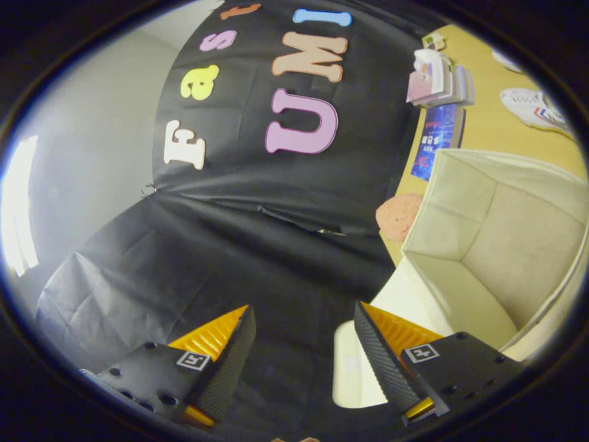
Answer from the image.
What's the camera depth reading for the blue book at <437, 144>, in meters? Just the number.
0.418
What is the Euclidean distance between the spot at pixel <268, 222> and the blue book at <437, 144>, in meters? Just the number.
0.786
Which is farther out, the spot at pixel <186, 279> or the cream fabric storage box at <462, 190>?
spot at pixel <186, 279>
If I drew a straight line from the cream fabric storage box at <462, 190> to the spot at pixel <389, 105>, how long would it be, in meters? Just the number.
0.661
When you look at this photo, can you tell me which of the two, the spot at pixel <205, 359> or the spot at pixel <389, 105>, is positioned farther away from the camera that took it?
spot at pixel <389, 105>
What's farther from the viewpoint: the spot at pixel <399, 358> or the spot at pixel <204, 176>?
spot at pixel <204, 176>
If I drew a straight line from the spot at pixel <186, 279> to the spot at pixel <205, 359>, how long would it be, in meters? Just the number.
0.760
Depth estimate for the spot at pixel <268, 222>, please. (in meters) Just the number.
0.948
